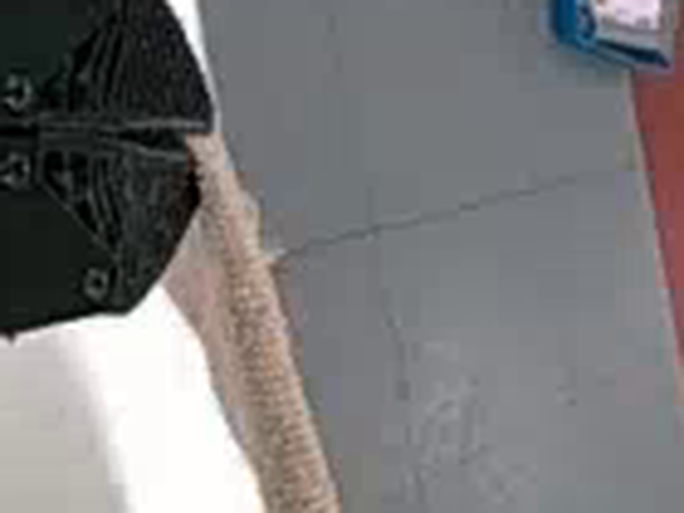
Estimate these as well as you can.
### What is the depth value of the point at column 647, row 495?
approx. 215.1 cm

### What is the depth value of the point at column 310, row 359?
approx. 163.9 cm

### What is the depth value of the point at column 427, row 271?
approx. 179.7 cm

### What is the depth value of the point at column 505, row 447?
approx. 189.5 cm

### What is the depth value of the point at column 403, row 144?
approx. 177.3 cm

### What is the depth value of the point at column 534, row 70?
approx. 200.6 cm

